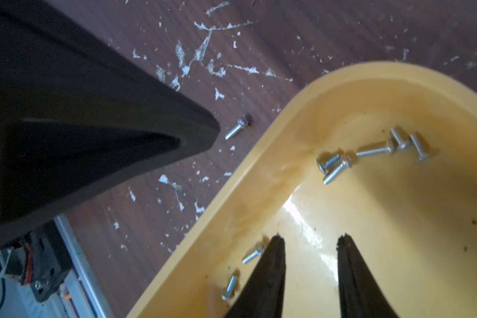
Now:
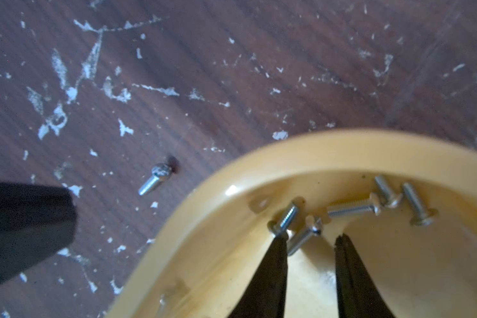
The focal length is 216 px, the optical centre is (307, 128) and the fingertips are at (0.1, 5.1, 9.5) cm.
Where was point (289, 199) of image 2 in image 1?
[330, 145]
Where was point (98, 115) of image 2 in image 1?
[202, 85]
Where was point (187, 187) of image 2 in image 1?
[257, 136]
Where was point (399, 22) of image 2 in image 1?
[414, 28]
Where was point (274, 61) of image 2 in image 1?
[326, 51]
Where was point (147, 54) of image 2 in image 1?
[240, 45]
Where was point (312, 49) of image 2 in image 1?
[353, 44]
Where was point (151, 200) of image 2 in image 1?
[231, 144]
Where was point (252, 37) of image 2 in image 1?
[312, 35]
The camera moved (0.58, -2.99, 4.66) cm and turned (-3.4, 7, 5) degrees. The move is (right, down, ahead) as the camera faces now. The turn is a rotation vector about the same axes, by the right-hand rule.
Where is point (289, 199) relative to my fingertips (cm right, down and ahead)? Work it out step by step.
Match in image 1: (330, 145)
Lens distortion: small
Without the rotation = (330, 145) rotated by (3.4, -7, -5) degrees = (304, 131)
Shift in y = 131 - 199 = -68 px
Pixels from centre = 131 - 128 = 3 px
Depth = (focal length * move down - pixels from centre * move ahead) / shift = (216 * (-2.99) - 3 * 4.66) / (-68) = (-645.84 - 13.98) / (-68) = -659.82 / (-68) = 9.7 cm
Right of the camera ~ -0.8 cm
Down from the camera ~ 3.0 cm
From the fingertips = (right, down, depth) - fingertips = (-0.8, 3.0, 9.7) - (0.1, 5.1, 9.5) = (-0.9, -2.1, 0.2) cm
Would closing now pinch that exact spot? maybe
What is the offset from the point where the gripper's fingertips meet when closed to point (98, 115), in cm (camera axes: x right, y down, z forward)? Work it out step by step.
Match in image 1: (202, 85)
Lens distortion: small
Without the rotation = (202, 85) rotated by (3.4, -7, -5) degrees = (161, 79)
Shift in x = 161 - 98 = 63 px
Pixels from centre = 161 - 307 = -146 px
Depth = (focal length * move right - pixels from centre * move ahead) / shift = (216 * 0.58 - (-146) * 4.66) / 63 = (125.28 - (-680.36)) / 63 = 805.64 / 63 = 12.8 cm
Right of the camera = (x - centre x) * depth / focal length = (98 - 307) * 12.8 / 216 = -12.4 cm
Down from the camera = (y - centre y) * depth / focal length = (115 - 128) * 12.8 / 216 = -0.8 cm
From the fingertips = (right, down, depth) - fingertips = (-12.4, -0.8, 12.8) - (0.1, 5.1, 9.5) = (-12.5, -5.9, 3.3) cm
Would closing now pinch that exact spot? no
